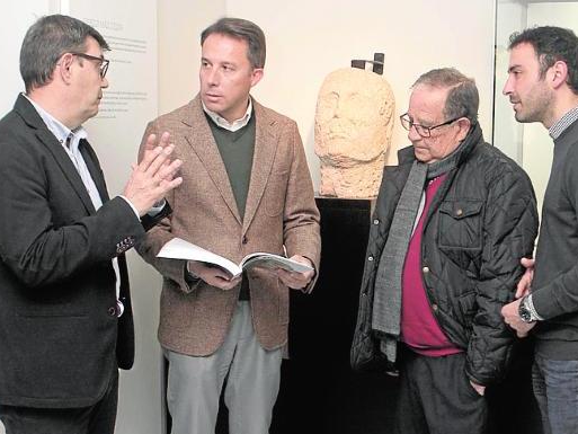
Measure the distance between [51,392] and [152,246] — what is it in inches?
23.8

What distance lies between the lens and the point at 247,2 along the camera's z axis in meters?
4.36

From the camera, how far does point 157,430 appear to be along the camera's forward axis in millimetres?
3622

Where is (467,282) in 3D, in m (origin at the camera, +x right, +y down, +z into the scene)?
(0.51, 0.19, 2.50)

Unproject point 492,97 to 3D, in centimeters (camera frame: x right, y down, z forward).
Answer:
(87, -51, 371)

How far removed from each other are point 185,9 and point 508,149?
1.61 m

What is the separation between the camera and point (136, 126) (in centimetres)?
344

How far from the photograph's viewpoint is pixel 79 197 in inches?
89.5

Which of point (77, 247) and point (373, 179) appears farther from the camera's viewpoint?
point (373, 179)

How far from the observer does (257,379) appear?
9.24 feet

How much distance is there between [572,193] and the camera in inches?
89.9

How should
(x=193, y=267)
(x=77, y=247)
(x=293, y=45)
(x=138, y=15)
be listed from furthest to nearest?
(x=293, y=45) > (x=138, y=15) > (x=193, y=267) > (x=77, y=247)

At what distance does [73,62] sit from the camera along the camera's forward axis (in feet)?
7.58

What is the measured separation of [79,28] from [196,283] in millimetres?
857

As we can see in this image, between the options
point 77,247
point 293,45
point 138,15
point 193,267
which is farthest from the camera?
point 293,45

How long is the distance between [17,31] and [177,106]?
1.29 m

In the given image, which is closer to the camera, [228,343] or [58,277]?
[58,277]

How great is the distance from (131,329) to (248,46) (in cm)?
96

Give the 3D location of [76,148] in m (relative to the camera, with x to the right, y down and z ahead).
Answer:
(-0.58, -0.19, 2.40)

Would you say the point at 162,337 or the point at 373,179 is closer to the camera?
the point at 162,337

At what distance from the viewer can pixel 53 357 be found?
2.22 meters

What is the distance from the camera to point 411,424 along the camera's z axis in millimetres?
2685

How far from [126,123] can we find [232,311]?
3.29 feet
